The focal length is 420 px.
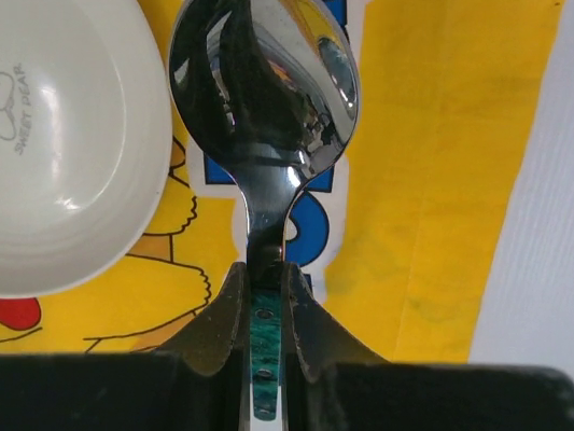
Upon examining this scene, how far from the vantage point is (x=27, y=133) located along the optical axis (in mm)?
209

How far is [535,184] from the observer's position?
221 millimetres

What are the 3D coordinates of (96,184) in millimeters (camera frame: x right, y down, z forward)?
(-100, -16, 219)

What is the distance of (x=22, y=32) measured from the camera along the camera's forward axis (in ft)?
0.62

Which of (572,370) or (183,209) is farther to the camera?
(572,370)

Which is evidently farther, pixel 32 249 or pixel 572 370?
pixel 572 370

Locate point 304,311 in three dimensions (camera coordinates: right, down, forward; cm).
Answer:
(0.4, 2.2, 9.8)

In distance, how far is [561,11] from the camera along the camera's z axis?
187 mm

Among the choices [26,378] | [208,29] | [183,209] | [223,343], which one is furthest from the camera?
[183,209]

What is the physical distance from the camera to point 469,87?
7.86 inches

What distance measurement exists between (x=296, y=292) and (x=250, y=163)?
4.1 centimetres

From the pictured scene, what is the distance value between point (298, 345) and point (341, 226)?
15.5cm

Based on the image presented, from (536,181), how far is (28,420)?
9.58 inches

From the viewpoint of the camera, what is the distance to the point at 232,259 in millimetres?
239

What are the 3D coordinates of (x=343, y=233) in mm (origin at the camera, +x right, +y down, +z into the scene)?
(31, 10, 232)

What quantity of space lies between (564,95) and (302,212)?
5.49 inches

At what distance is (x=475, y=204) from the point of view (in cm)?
22.4

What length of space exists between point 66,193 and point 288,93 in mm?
157

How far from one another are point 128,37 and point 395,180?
14.4 cm

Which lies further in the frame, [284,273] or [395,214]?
[395,214]

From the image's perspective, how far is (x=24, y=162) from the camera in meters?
0.21

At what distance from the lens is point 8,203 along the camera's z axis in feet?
0.73

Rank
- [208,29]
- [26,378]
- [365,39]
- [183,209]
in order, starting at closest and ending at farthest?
[26,378] → [208,29] → [365,39] → [183,209]
